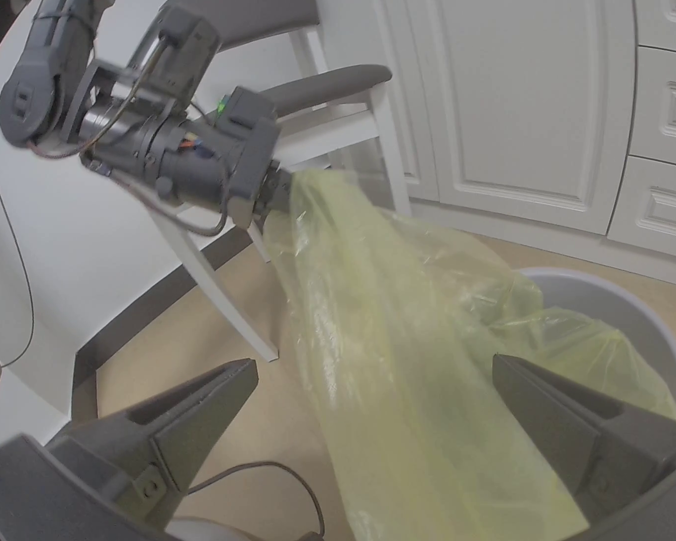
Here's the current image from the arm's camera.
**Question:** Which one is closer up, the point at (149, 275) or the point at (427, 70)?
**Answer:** The point at (427, 70)

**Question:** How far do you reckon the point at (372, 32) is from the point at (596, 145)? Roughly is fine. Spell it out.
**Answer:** Fifty-one centimetres

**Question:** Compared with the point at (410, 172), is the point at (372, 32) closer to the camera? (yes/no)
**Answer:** Yes

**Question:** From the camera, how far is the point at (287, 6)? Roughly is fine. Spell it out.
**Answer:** Forty centimetres

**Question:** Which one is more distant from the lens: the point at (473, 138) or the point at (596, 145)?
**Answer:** The point at (473, 138)

